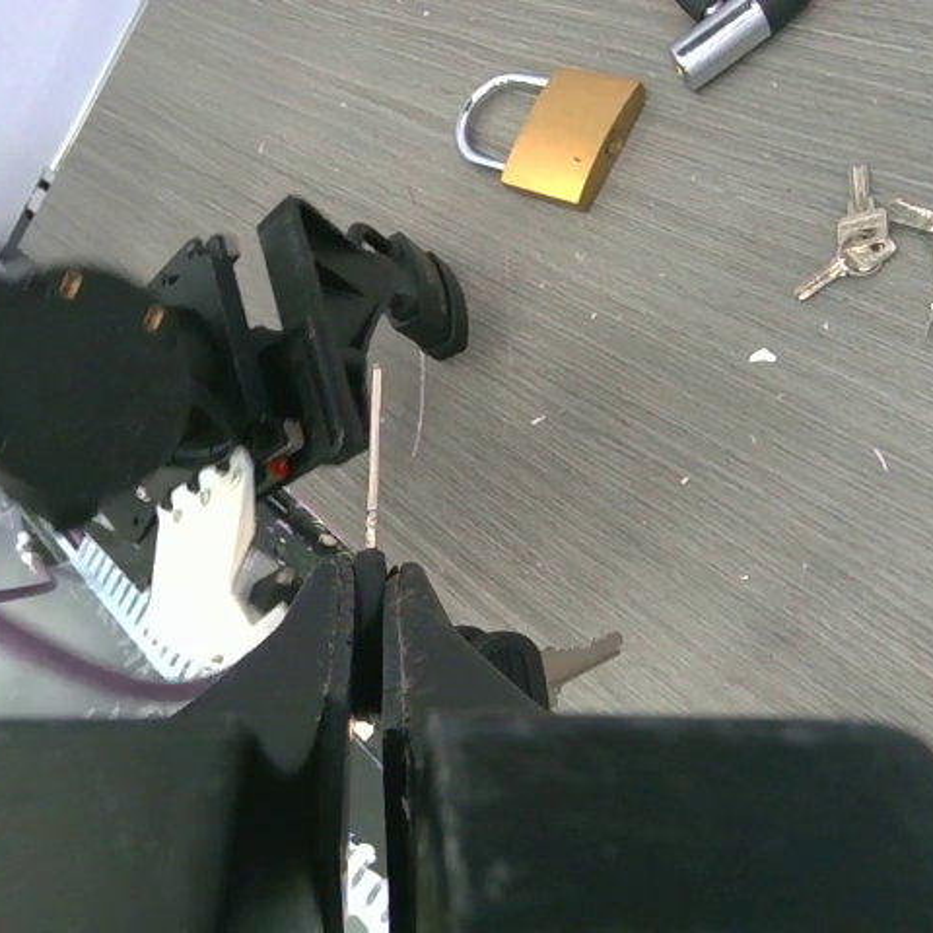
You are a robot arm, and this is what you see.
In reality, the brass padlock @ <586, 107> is 6.5 cm wide.
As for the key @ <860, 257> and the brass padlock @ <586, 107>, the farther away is the brass padlock.
